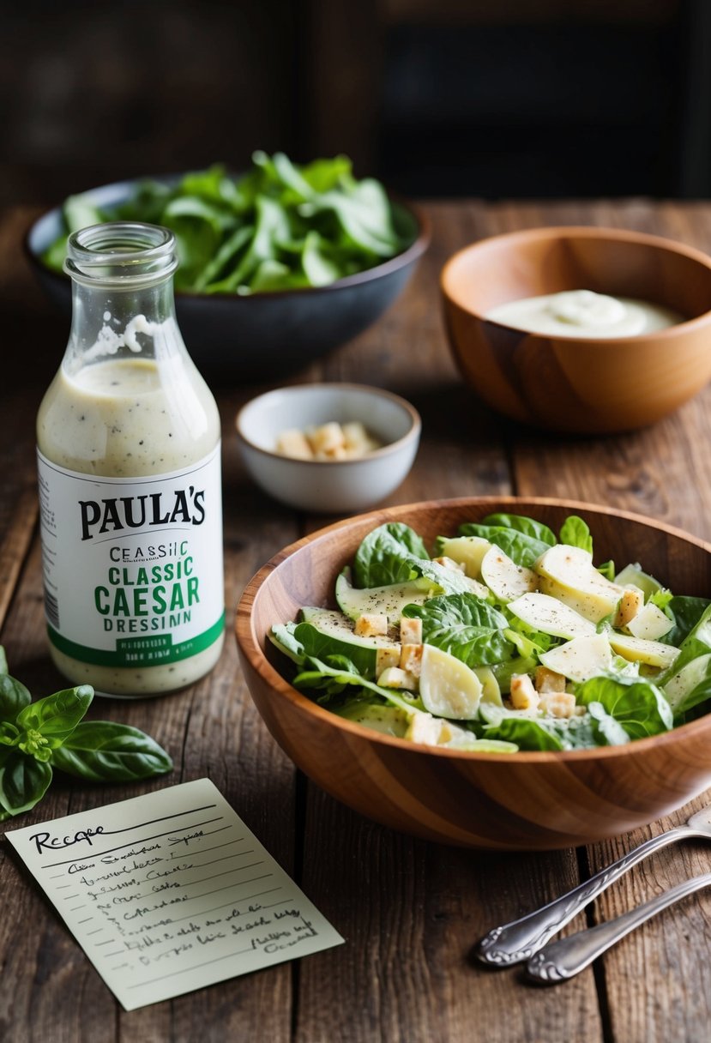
To grasp the glass bottle at pixel 129,477, the gripper must open about 3 inches.
The estimated width of the white bottle label is 3 inches.
Lengthwise, the glass bottle at pixel 129,477 comes in at around 8 inches.
The Euclidean distance from the fork handle at pixel 564,907 to the glass bottle at pixel 129,477 measures 10 inches.
